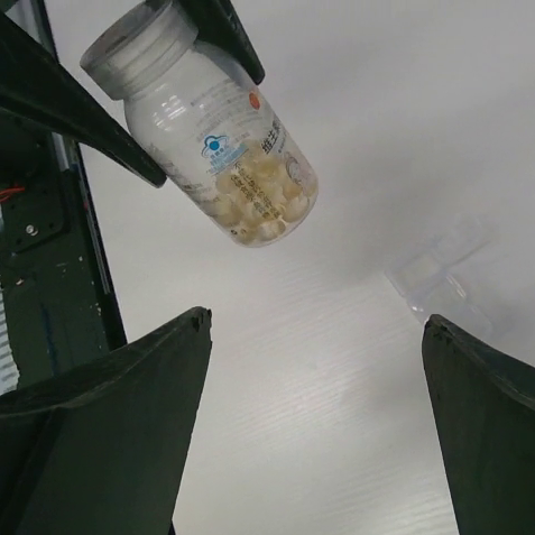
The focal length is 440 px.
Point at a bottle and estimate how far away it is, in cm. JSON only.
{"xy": [197, 112], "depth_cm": 15.0}
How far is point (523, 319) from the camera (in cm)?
32.7
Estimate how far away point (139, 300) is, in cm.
40.5
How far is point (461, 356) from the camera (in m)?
0.104
